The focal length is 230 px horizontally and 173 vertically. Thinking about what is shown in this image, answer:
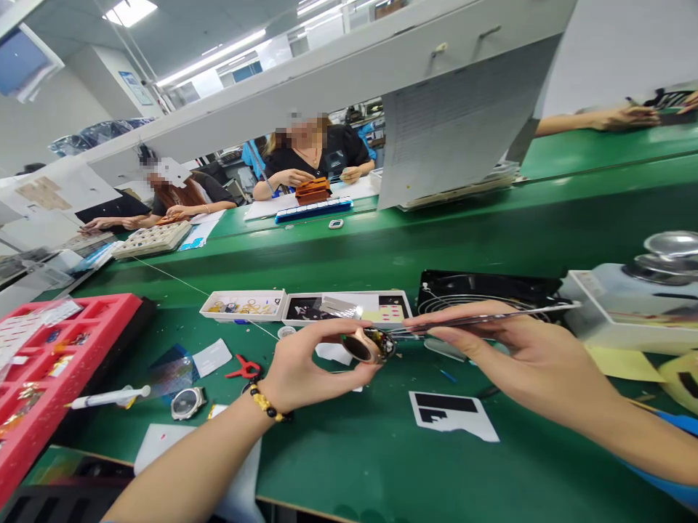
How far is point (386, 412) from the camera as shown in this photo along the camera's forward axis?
0.304 metres

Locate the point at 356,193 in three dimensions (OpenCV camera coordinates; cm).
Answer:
(2.0, -30.8, 82.8)

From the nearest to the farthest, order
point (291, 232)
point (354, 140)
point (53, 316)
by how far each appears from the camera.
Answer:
point (53, 316) → point (291, 232) → point (354, 140)

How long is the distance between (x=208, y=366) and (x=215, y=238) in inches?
24.06

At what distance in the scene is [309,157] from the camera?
982 millimetres

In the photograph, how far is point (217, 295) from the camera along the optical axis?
0.448 m

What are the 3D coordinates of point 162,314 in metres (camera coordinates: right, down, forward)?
(-0.444, 0.178, 0.444)

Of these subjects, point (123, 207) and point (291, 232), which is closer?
point (291, 232)

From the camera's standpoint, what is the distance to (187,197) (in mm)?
976

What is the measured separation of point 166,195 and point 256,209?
0.609 metres

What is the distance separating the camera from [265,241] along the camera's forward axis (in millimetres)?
680

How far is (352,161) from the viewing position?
1074 mm

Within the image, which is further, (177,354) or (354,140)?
(354,140)

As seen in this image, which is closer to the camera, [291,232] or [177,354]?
[177,354]

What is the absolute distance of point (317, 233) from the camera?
0.685 metres

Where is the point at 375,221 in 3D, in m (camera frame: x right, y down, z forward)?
(0.065, -0.150, 0.698)

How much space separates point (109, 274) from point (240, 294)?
0.820 meters

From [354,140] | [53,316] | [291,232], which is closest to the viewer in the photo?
[53,316]

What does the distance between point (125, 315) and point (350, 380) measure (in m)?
0.429

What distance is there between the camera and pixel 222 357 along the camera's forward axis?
35.1cm

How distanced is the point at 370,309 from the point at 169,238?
81.1 cm

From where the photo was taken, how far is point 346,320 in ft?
0.808

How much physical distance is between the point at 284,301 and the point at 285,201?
71.1cm
